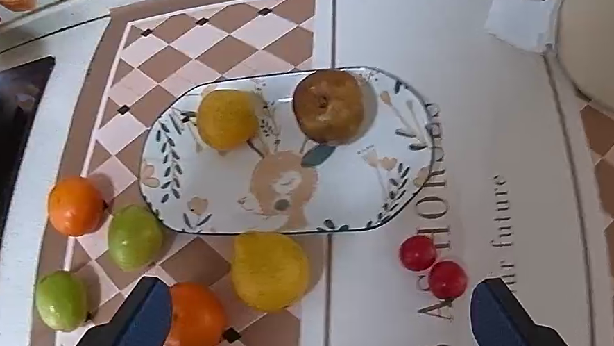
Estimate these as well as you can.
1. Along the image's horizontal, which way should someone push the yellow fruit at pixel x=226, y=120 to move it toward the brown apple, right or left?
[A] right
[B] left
A
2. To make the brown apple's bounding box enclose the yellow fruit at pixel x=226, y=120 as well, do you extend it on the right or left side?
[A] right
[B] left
B
